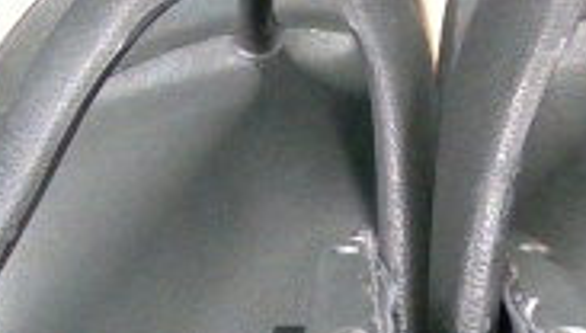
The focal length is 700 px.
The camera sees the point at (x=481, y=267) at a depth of 3.3 in.
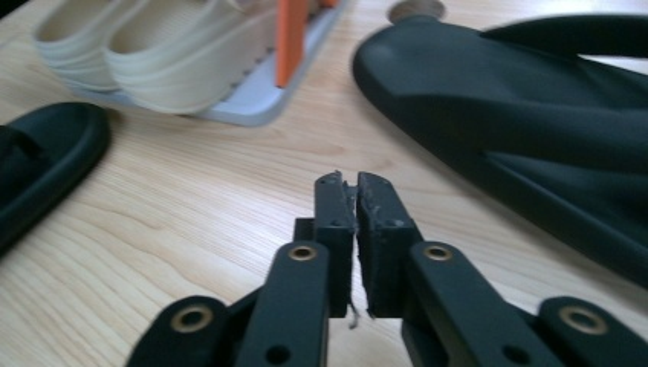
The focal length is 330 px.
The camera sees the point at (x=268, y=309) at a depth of 2.2 in.
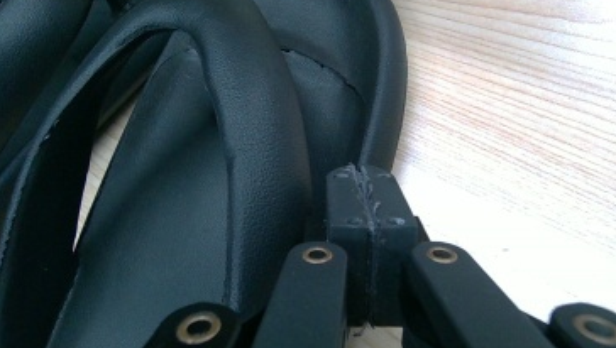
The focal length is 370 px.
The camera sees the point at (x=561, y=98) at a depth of 5.2 in.
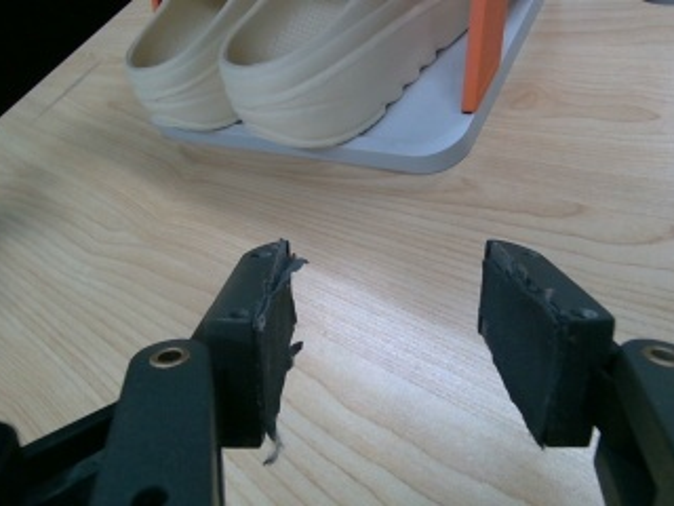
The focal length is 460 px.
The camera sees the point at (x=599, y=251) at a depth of 6.7 in.
